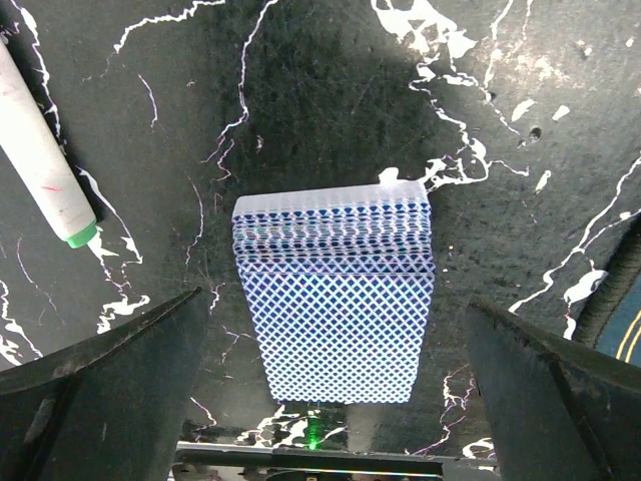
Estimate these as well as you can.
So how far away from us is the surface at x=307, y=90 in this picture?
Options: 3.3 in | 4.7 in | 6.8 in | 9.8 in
4.7 in
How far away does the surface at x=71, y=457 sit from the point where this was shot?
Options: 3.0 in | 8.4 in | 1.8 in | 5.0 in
3.0 in
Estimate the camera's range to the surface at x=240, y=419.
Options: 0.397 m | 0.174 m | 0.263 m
0.263 m
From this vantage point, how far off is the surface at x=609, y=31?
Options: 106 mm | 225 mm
106 mm
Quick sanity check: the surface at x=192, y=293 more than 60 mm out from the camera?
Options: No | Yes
Yes
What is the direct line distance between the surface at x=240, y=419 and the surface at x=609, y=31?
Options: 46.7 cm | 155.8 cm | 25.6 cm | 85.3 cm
25.6 cm
